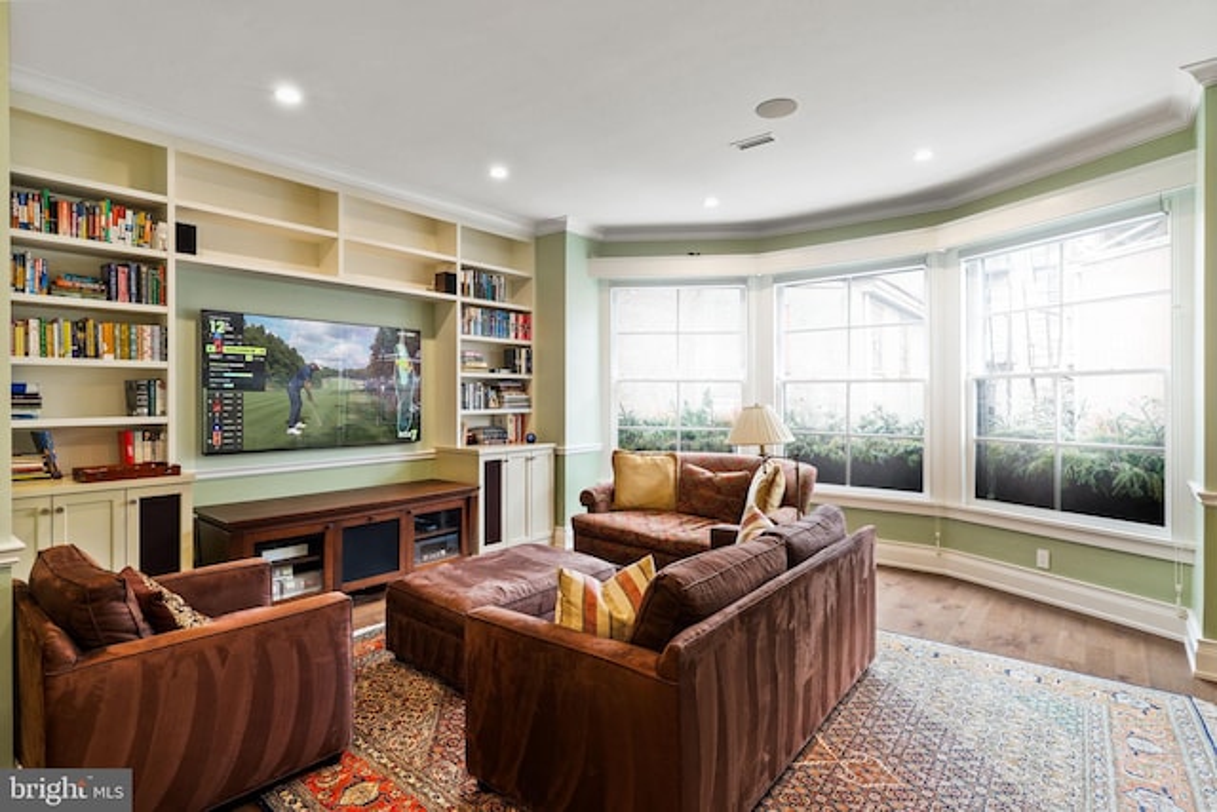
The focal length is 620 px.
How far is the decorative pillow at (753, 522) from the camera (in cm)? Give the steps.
Edges: (735, 542), (773, 521)
Real size: about 18.0 cm
Apparent size = sqrt((773 - 735)^2 + (542 - 521)^2) = 43 px
Depth = focal length * real size / apparent size = 620 * 18.0 / 43 = 259.5 cm
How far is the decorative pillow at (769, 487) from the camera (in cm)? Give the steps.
Edges: (777, 460), (763, 513)
Real size: about 34.0 cm
Apparent size = sqrt((777 - 763)^2 + (513 - 460)^2) = 55 px
Depth = focal length * real size / apparent size = 620 * 34.0 / 55 = 383.3 cm
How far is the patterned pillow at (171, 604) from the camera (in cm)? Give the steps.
Edges: (122, 569), (199, 626)
Real size: about 30.2 cm
Apparent size = sqrt((199 - 122)^2 + (626 - 569)^2) = 96 px
Depth = focal length * real size / apparent size = 620 * 30.2 / 96 = 195.0 cm
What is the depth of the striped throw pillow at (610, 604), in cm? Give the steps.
Edges: (556, 576), (655, 576)
Real size: about 29.7 cm
Apparent size = 655 - 556 = 99 px
Depth = focal length * real size / apparent size = 620 * 29.7 / 99 = 186.0 cm
